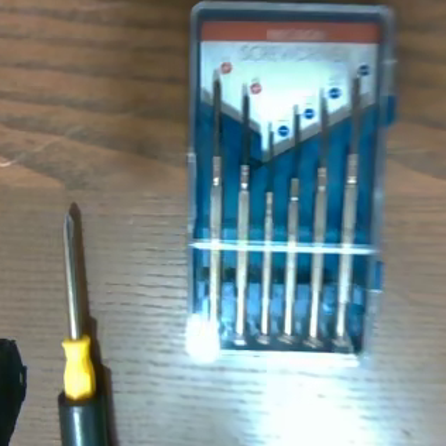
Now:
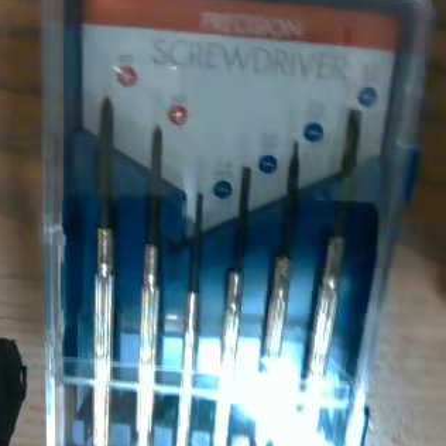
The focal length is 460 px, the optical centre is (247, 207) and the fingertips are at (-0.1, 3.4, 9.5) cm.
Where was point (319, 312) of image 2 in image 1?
[346, 201]
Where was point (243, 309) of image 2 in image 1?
[300, 201]
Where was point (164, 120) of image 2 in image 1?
[248, 92]
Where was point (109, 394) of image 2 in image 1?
[220, 260]
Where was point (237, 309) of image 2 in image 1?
[297, 201]
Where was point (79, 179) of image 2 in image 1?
[203, 129]
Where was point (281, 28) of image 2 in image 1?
[311, 36]
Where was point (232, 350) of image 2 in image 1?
[294, 227]
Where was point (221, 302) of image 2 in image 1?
[286, 198]
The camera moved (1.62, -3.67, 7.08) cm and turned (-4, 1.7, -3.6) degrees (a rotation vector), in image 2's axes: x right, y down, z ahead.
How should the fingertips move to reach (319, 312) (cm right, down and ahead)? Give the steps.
Same point in image 1: (346, 201)
Lens distortion: small
With the camera's turn undone = (346, 201) rotated by (4, -1.7, 3.6) degrees = (333, 175)
Disparity in y = 175 - 312 = -137 px
Pixels from centre = 175 - 207 = -32 px
Depth = (focal length * move down - pixels from centre * move ahead) / disparity = (460 * (-3.67) - (-32) * 7.08) / (-137) = (-1688.2 - (-226.56)) / (-137) = -1461.64 / (-137) = 10.7 cm
Right of the camera = (x - centre x) * depth / focal length = (319 - 247) * 10.7 / 460 = 1.7 cm
Down from the camera = (y - centre y) * depth / focal length = (312 - 207) * 10.7 / 460 = 2.4 cm
From the fingertips = (right, down, depth) - fingertips = (1.7, 2.4, 10.7) - (-0.1, 3.4, 9.5) = (1.8, -1.0, 1.2) cm
Between the fingers? maybe
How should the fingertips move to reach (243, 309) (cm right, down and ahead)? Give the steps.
Same point in image 1: (300, 201)
Lens distortion: small
With the camera's turn undone = (300, 201) rotated by (4, -1.7, 3.6) degrees = (288, 172)
Disparity in y = 172 - 309 = -137 px
Pixels from centre = 172 - 207 = -35 px
Depth = (focal length * move down - pixels from centre * move ahead) / disparity = (460 * (-3.67) - (-35) * 7.08) / (-137) = (-1688.2 - (-247.8)) / (-137) = -1440.4 / (-137) = 10.5 cm
Right of the camera = (x - centre x) * depth / focal length = (243 - 247) * 10.5 / 460 = -0.1 cm
Down from the camera = (y - centre y) * depth / focal length = (309 - 207) * 10.5 / 460 = 2.3 cm
From the fingertips = (right, down, depth) - fingertips = (-0.1, 2.3, 10.5) - (-0.1, 3.4, 9.5) = (0.0, -1.1, 1.0) cm
Between the fingers? maybe
